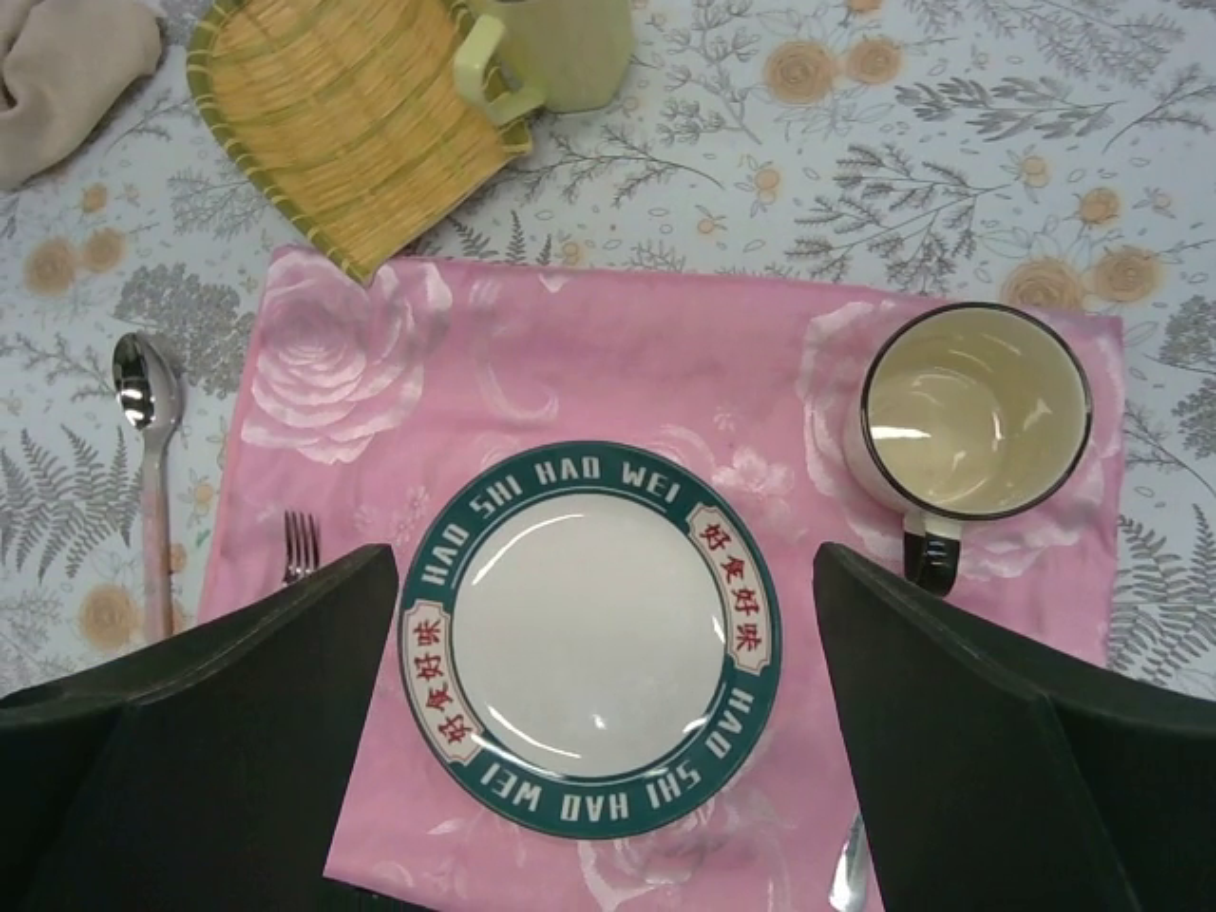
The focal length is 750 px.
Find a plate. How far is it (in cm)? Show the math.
Location: (605, 561)
Opposite edges: (589, 441), (589, 838)
Apparent size = 838 - 441 = 397 px
True size ~ 20.1 cm
Depth = focal length * true size / apparent size = 750 * 20.1 / 397 = 38.0 cm
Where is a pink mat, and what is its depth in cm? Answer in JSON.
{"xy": [285, 437], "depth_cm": 43.9}
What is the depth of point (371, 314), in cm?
43.2
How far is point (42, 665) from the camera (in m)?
0.462
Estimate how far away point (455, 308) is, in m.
0.421
